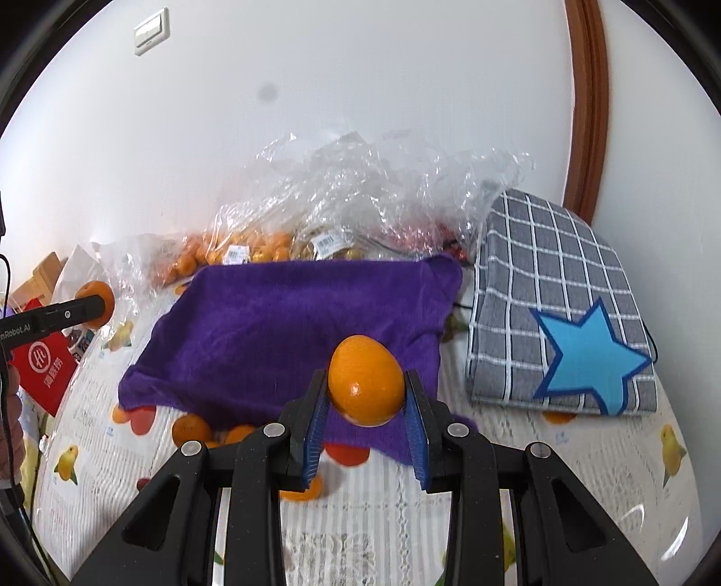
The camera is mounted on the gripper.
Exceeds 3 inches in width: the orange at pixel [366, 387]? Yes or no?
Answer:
no
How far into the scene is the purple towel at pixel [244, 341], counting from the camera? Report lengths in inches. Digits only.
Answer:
12.0
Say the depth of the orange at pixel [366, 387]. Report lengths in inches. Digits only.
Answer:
4.0
